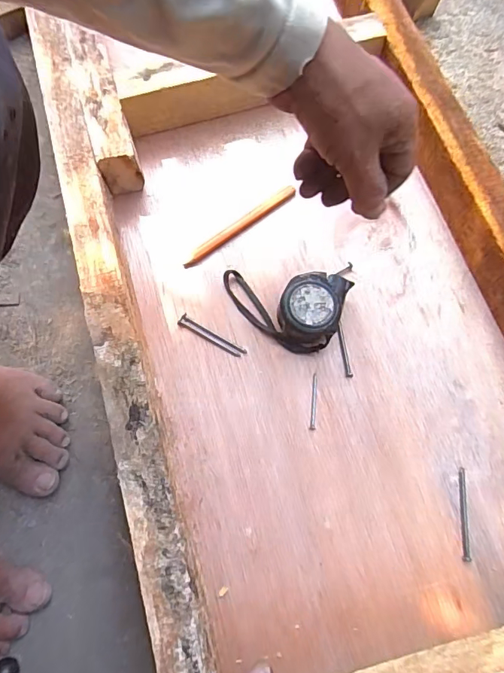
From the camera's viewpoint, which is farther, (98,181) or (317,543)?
(98,181)

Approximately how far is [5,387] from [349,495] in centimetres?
34.8

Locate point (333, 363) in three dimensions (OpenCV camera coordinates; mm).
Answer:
(78, 25, 433)

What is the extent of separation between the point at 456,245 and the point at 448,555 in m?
0.294

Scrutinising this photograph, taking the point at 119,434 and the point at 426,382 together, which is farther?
the point at 426,382

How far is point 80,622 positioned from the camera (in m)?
0.417

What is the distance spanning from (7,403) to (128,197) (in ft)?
0.813

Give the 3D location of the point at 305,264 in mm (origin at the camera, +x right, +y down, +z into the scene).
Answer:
(54, -75, 464)

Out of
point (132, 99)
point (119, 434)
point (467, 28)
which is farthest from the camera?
point (467, 28)

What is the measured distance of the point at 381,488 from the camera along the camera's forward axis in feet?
1.315

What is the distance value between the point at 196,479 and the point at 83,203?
0.278 meters

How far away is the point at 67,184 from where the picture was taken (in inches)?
16.95

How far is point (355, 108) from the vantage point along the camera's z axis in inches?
10.65

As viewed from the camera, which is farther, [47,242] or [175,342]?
[47,242]

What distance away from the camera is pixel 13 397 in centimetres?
44.5

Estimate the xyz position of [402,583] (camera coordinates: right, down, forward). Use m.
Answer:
(0.124, 0.204, 0.380)

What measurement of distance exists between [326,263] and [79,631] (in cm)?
42.2

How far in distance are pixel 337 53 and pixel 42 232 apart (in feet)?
1.359

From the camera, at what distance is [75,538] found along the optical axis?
437 millimetres

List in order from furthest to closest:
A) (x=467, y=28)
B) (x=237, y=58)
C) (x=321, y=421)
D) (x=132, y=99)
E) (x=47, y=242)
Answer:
1. (x=467, y=28)
2. (x=47, y=242)
3. (x=132, y=99)
4. (x=321, y=421)
5. (x=237, y=58)

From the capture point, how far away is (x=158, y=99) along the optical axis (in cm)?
46.9

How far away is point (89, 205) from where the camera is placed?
0.419 metres

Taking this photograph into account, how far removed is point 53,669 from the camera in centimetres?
40.8
